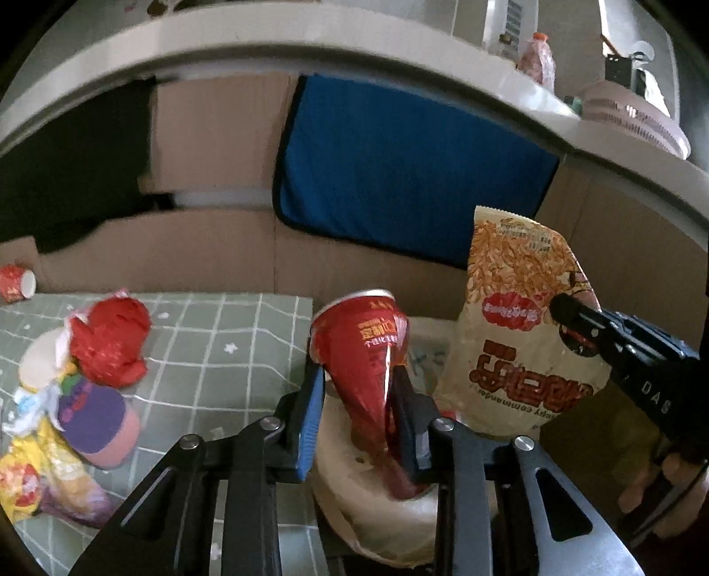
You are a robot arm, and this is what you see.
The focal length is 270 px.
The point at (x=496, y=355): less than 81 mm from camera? Nope.
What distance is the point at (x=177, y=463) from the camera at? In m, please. 0.05
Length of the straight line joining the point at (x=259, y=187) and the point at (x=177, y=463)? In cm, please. 27
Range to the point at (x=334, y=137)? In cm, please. 24
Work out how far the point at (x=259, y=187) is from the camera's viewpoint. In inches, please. 10
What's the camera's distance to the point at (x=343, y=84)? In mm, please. 209
